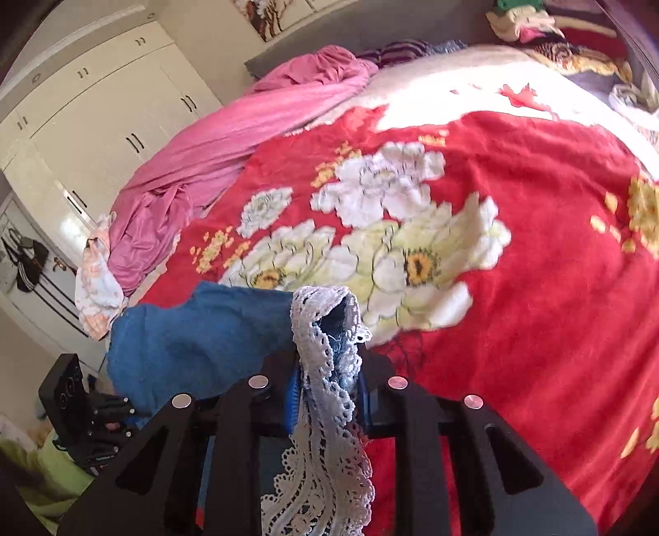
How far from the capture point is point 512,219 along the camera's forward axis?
14.9 cm

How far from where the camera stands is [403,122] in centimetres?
37.2

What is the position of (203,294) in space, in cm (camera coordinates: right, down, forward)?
(-15.2, 2.8, 28.4)

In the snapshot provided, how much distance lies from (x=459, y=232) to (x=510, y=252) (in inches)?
2.10

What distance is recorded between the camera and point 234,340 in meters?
0.20

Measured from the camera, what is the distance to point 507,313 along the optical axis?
0.12 metres

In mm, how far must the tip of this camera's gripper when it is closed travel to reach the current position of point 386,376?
52

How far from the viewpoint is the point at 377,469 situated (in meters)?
0.11

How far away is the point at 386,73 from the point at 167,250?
126.5cm

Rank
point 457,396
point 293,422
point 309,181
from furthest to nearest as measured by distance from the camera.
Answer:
1. point 309,181
2. point 457,396
3. point 293,422

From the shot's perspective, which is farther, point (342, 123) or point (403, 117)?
point (342, 123)

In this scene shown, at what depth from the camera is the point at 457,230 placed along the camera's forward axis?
0.612 feet

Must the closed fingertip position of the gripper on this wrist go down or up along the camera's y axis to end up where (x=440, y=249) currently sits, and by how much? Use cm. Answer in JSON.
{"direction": "up", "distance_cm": 5.4}

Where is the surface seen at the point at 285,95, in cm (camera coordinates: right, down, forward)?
(-14.4, -60.0, 70.9)

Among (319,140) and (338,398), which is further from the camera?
(319,140)

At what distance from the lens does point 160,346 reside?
0.26 metres

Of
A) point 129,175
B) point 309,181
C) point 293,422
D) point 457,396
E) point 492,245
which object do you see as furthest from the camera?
point 129,175

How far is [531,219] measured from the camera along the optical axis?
14.0 cm

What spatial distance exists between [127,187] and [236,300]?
84.7cm

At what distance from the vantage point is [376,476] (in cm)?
10.4

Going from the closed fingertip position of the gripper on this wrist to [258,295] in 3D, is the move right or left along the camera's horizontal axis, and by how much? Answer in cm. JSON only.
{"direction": "left", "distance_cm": 6.6}

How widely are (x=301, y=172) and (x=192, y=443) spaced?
17.07 inches

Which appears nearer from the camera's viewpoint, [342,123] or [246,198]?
[246,198]

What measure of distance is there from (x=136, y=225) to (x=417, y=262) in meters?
0.80

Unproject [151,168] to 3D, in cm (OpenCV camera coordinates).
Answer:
(-58.9, -34.2, 64.6)

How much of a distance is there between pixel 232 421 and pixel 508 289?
0.15 meters

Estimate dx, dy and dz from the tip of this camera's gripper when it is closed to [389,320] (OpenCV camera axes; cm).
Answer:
(4.1, -0.3, 3.8)
